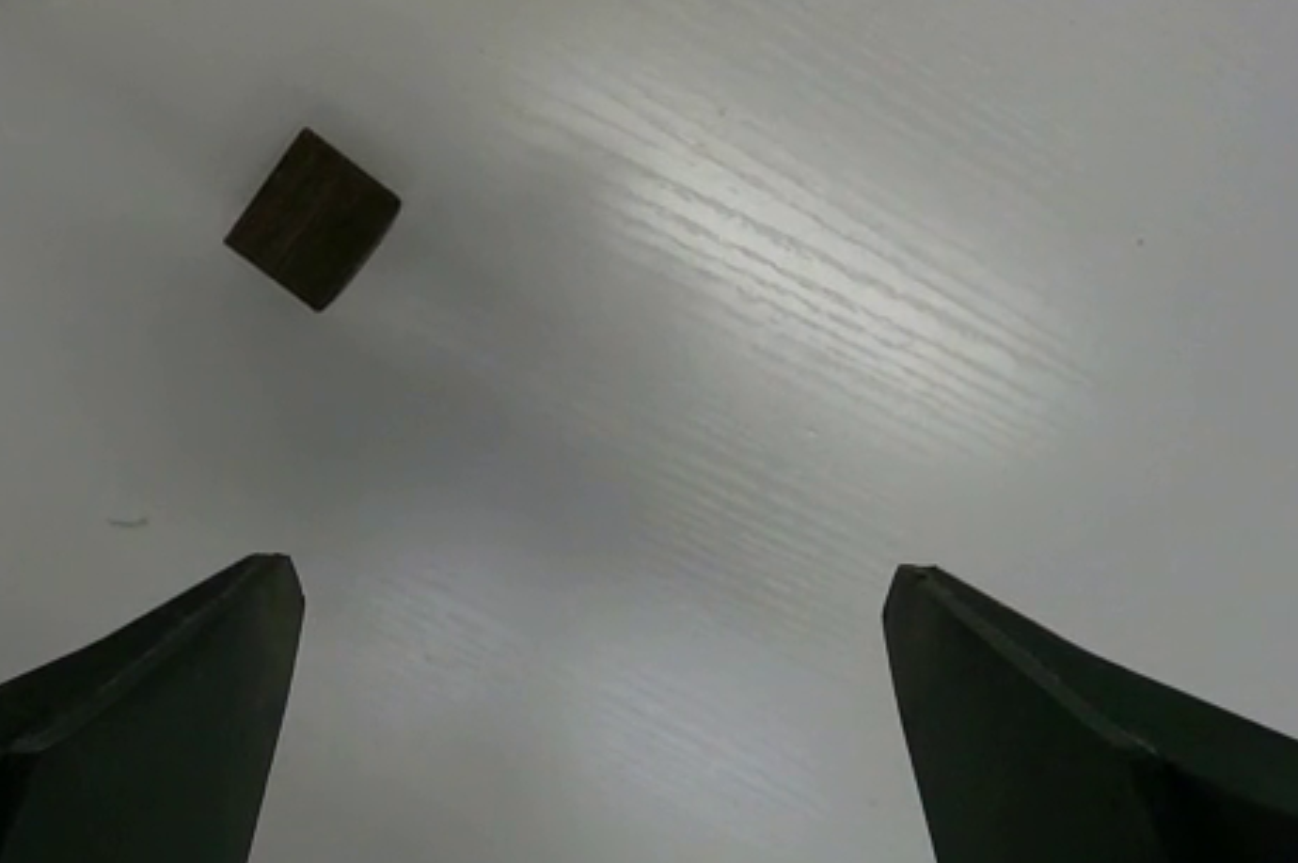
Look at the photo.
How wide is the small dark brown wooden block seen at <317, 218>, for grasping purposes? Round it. Somewhere near 1 in.
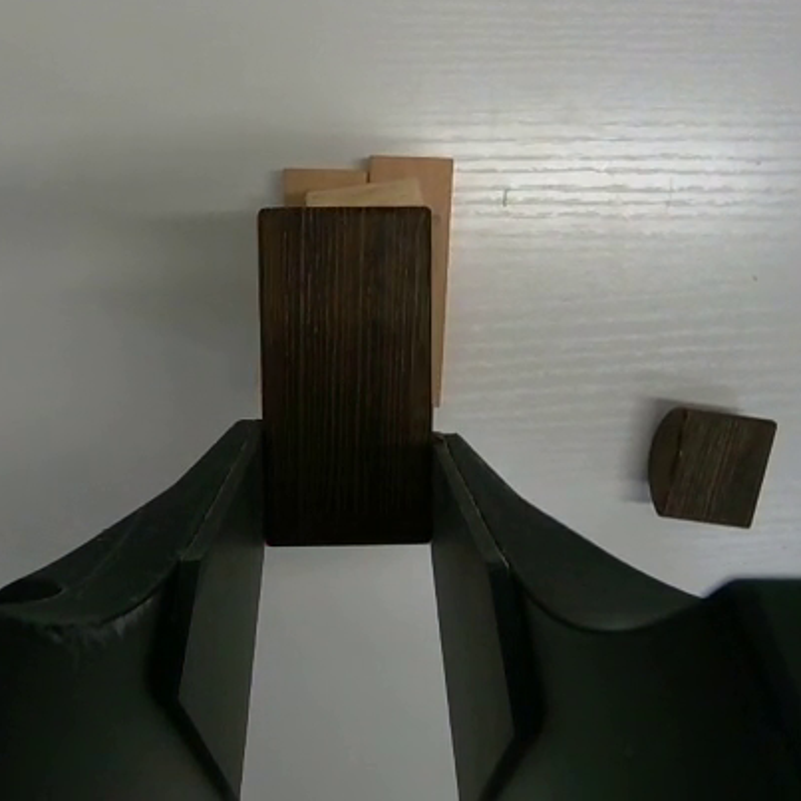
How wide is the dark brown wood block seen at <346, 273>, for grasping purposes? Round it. Somewhere near 1 in.
